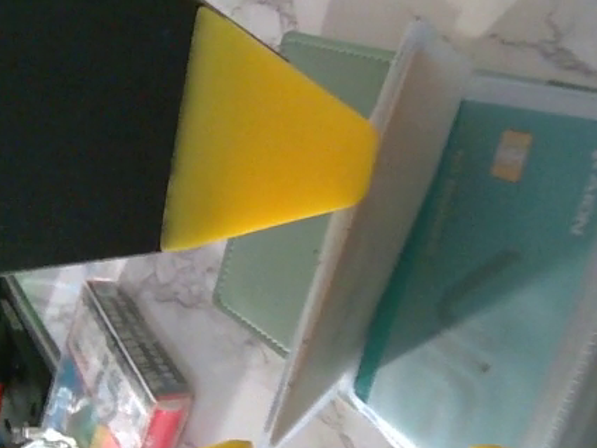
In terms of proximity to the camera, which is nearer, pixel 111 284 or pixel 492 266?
pixel 492 266

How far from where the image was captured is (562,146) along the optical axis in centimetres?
10.9

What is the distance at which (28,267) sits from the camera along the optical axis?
3.43 inches

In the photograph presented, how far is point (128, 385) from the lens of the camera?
0.794 feet

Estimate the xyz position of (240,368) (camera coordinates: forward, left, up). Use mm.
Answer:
(212, 22, -56)

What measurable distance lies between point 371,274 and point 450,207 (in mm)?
25

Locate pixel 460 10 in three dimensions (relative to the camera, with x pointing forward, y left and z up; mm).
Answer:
(152, -45, 59)

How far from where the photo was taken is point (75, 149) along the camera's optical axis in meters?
0.08

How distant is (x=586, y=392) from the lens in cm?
10.5

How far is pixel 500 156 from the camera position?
4.71 inches

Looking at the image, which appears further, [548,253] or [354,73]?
[354,73]

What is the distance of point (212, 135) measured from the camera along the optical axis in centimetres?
8.3

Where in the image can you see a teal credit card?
[492,254]

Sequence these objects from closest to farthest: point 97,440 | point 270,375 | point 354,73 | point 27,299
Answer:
point 354,73, point 270,375, point 97,440, point 27,299

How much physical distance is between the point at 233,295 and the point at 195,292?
3.1 centimetres

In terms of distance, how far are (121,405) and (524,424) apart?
7.36 inches

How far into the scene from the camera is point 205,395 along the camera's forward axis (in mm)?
229
